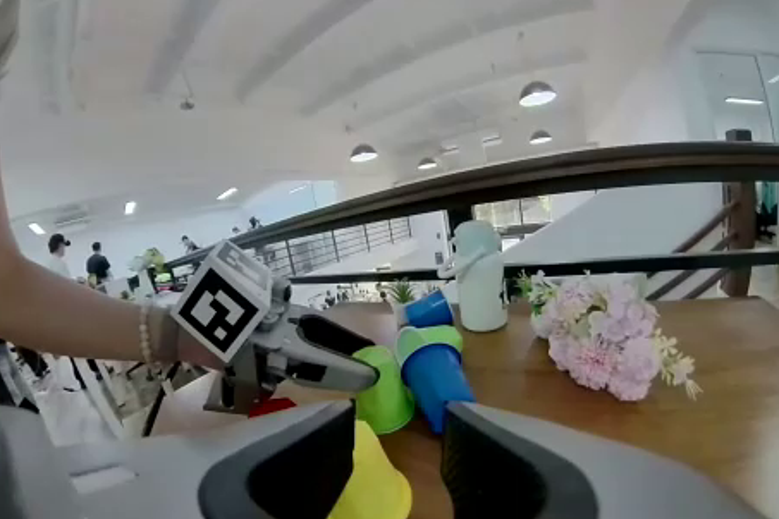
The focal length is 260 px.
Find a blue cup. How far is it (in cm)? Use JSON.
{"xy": [432, 310], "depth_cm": 45.9}
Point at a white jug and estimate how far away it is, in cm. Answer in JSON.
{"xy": [478, 263], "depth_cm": 39.7}
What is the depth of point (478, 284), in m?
0.406
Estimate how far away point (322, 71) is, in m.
3.395
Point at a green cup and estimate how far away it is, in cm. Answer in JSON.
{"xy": [387, 408], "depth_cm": 25.5}
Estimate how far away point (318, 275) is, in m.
0.940
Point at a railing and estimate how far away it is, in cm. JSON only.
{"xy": [425, 200], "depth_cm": 61.2}
